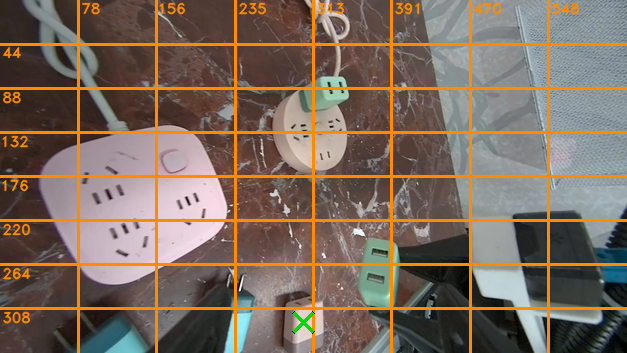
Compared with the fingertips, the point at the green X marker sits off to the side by 3.3 cm to the left.
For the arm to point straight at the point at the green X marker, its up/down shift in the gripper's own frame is 17.3 cm down.
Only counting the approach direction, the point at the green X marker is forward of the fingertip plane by 9.8 cm.
